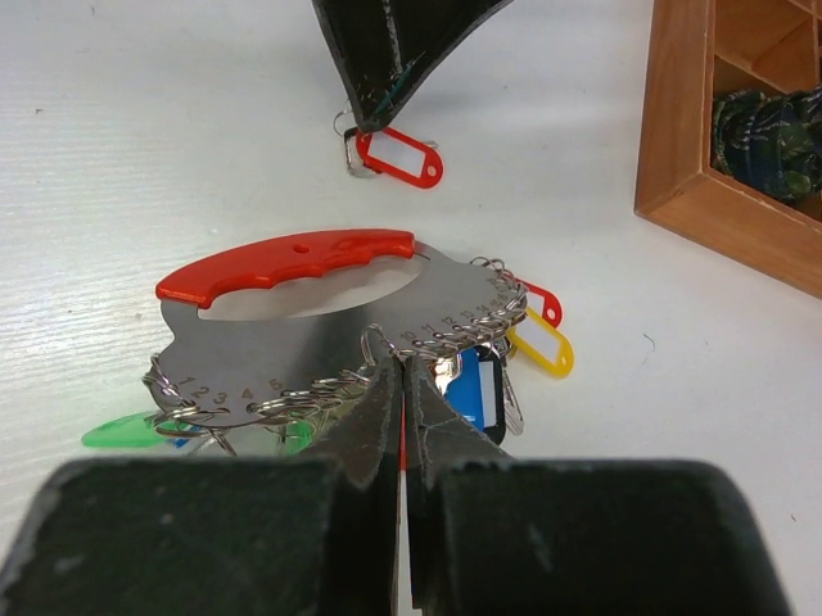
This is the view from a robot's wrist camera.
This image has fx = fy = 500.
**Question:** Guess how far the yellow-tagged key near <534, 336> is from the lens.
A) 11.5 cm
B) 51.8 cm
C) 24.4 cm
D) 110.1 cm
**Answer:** C

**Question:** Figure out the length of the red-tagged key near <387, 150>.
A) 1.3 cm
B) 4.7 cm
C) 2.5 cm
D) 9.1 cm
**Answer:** B

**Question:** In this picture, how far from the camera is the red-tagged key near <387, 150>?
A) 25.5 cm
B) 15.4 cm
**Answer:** A

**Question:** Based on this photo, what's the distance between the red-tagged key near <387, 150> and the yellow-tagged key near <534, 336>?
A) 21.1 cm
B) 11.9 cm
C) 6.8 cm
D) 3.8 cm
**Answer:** B

